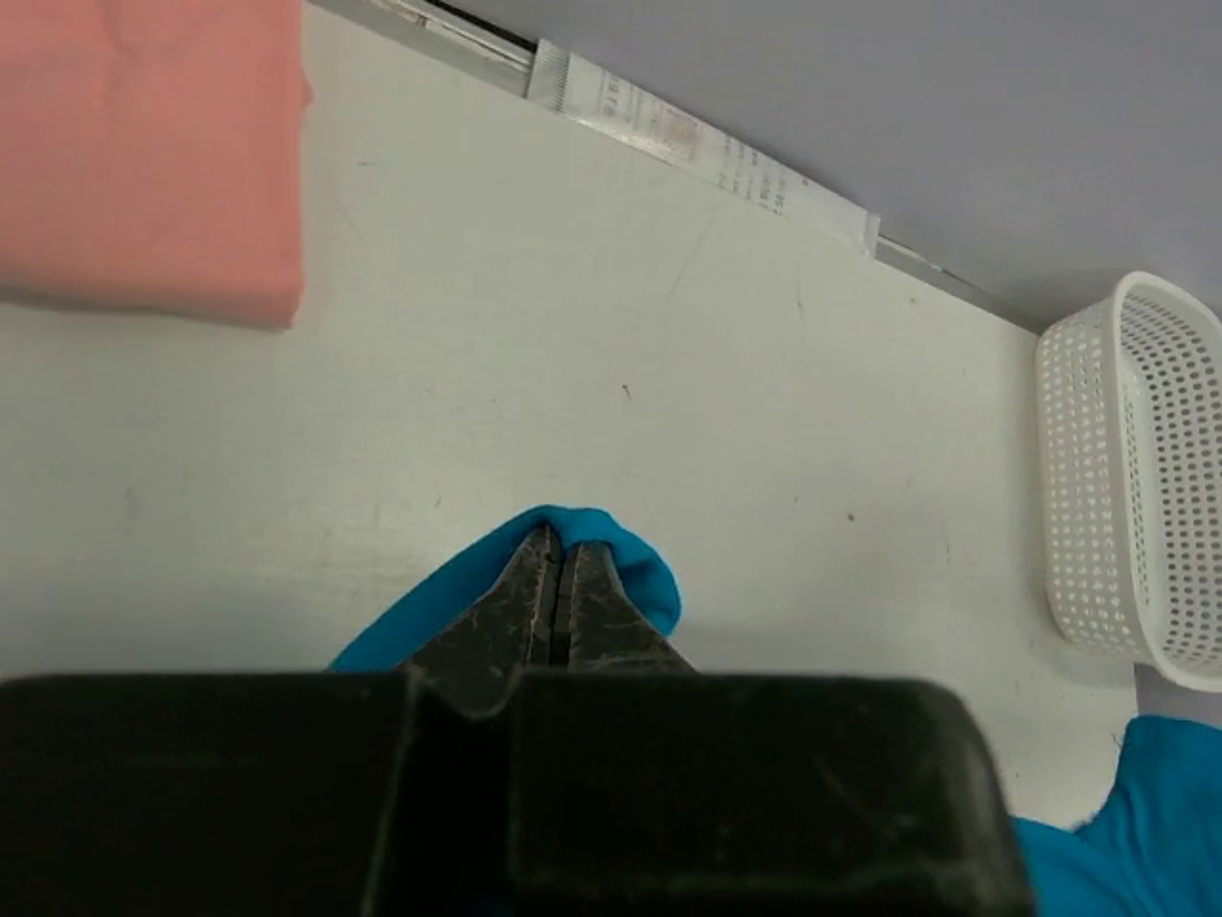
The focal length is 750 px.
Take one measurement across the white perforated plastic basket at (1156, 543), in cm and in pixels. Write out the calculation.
Actual size: about 31.9 cm
Edges: (1129, 276), (1129, 658)
Apparent size = 658 - 276 = 382 px
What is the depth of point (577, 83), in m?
0.500
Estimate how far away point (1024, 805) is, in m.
0.601
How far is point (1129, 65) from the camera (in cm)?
46.1
